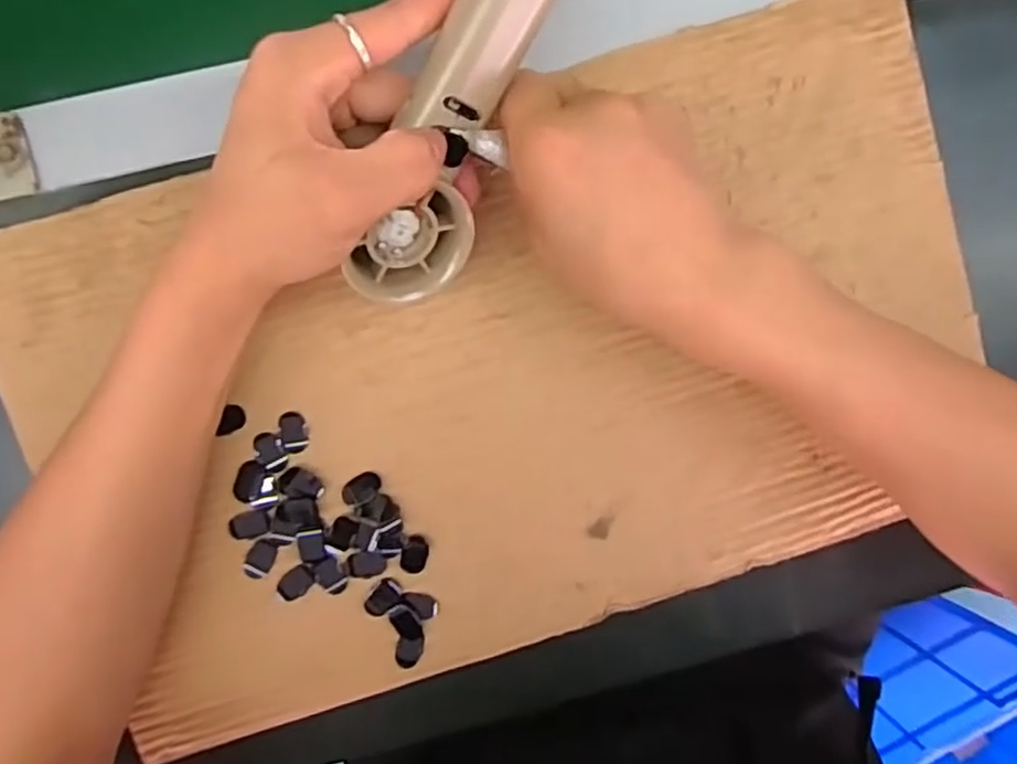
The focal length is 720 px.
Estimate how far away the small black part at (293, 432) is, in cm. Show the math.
Endpoints: (293, 411), (293, 453)
Real size: about 2.1 cm
Size in the image = 453 - 411 = 42 px
Depth = focal length * real size / size in the image = 720 * 2.1 / 42 = 36.0 cm
